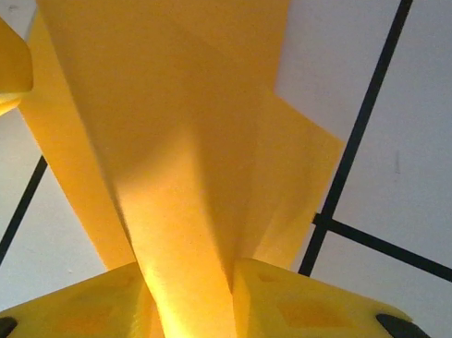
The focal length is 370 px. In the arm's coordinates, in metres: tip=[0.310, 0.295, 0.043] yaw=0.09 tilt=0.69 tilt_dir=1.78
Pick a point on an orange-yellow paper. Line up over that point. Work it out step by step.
Orange-yellow paper: at (215, 169)
Going straight down, the gripper lands at: (199, 269)
Error right in the image ≈ 0.006 m
Error up in the image ≈ 0.032 m
Image right, in the arm's axes = (cos(yaw), sin(yaw)) = (cos(0.09), sin(0.09)) = (0.996, 0.090)
Image up, in the arm's axes = (-sin(yaw), cos(yaw)) = (-0.090, 0.996)
Move = error right * image right + error up * image up = 0.006 * (0.996, 0.090) + 0.032 * (-0.090, 0.996) = (0.003, 0.032) m
Target = tip + move = (0.310, 0.295) + (0.003, 0.032) = (0.313, 0.327) m
Distance to move = sqrt(0.003^2 + 0.032^2) = 0.032 m
Already lined up (within 0.02 m)? 0.032 >= 0.02, so no
